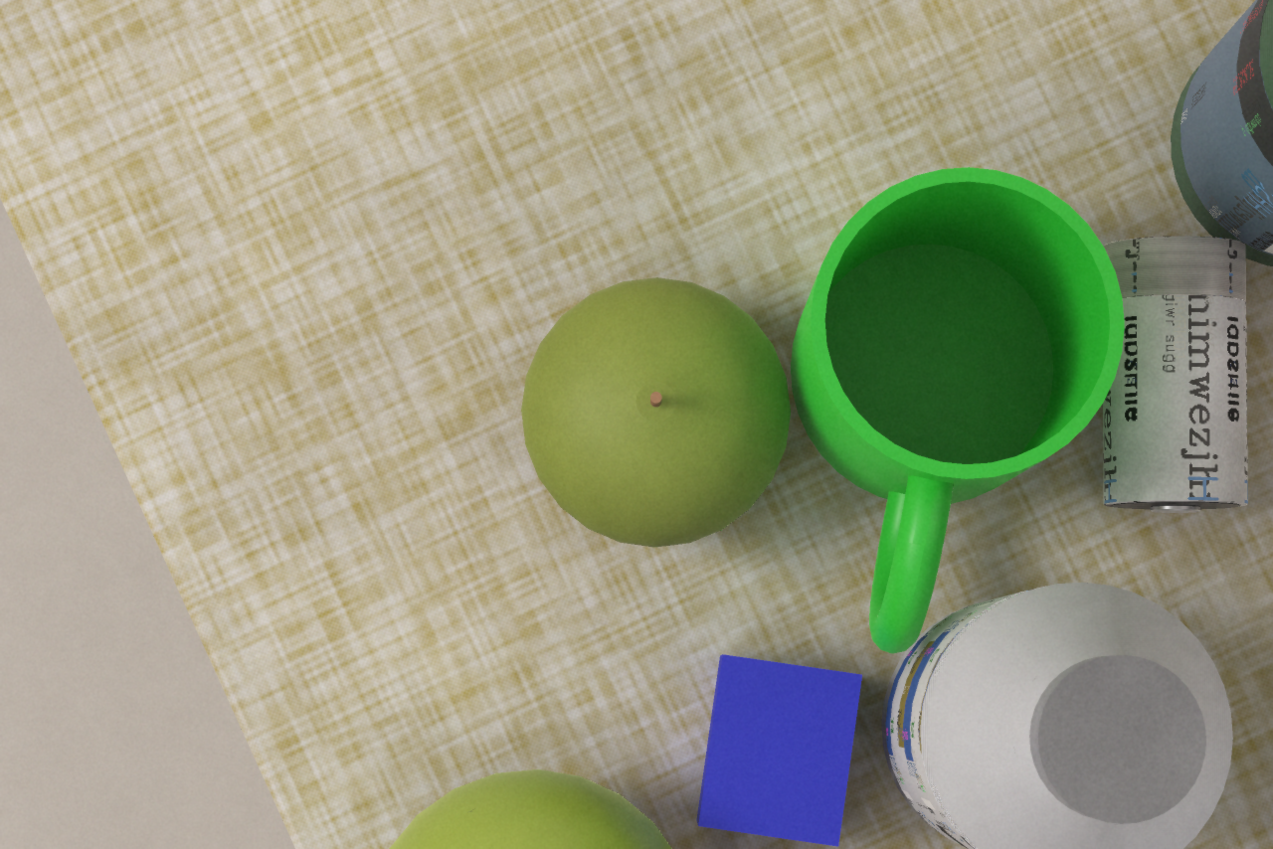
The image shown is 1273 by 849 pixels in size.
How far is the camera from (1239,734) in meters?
0.752

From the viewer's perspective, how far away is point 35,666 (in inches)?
54.22

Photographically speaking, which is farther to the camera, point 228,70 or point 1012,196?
point 228,70

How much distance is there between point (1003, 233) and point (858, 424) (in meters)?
0.079

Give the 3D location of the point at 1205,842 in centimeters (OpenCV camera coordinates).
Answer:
(13.4, 9.8, 75.0)

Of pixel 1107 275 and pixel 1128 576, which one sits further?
pixel 1128 576

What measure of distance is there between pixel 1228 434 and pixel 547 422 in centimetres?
15.6

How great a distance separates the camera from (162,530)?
0.757m

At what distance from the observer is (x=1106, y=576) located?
755mm

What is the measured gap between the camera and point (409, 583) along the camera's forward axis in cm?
75.6

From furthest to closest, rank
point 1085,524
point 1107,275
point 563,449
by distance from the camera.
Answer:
1. point 1085,524
2. point 563,449
3. point 1107,275

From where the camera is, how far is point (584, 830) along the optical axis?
0.692 meters

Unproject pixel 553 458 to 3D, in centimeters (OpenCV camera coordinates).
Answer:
(-1.9, 0.8, 71.3)

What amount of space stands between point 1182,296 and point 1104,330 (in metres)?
0.064

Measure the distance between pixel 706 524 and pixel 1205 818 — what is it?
145 mm

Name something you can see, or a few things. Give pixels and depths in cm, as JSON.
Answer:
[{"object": "block", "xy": [779, 750], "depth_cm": 72.2}, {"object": "mug", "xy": [951, 358], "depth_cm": 75.5}]

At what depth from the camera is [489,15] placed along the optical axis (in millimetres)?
767

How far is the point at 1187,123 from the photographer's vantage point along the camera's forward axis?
73.8 cm
